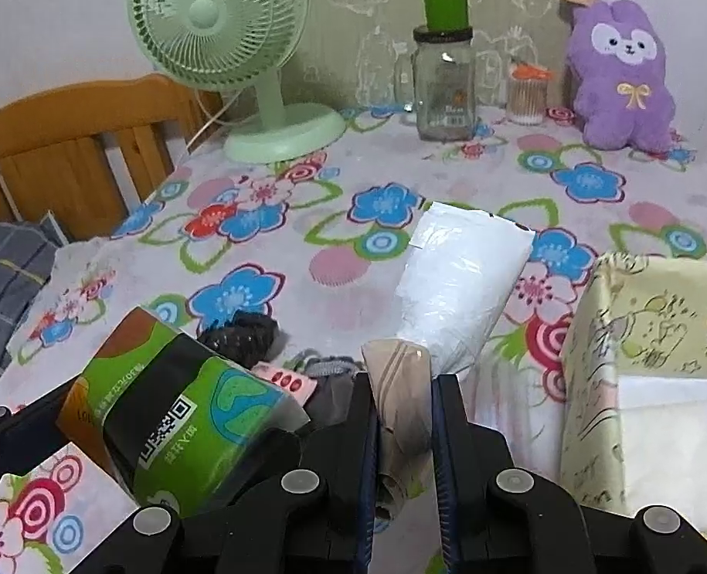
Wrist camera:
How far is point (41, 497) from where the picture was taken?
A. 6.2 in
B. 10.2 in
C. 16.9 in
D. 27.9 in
B
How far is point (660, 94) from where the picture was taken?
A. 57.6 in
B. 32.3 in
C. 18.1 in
C
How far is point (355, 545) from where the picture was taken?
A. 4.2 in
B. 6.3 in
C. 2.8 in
C
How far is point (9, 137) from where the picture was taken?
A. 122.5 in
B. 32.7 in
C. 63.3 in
B
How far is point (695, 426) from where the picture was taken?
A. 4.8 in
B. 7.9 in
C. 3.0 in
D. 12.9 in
B
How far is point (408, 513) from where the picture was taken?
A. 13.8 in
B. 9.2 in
B
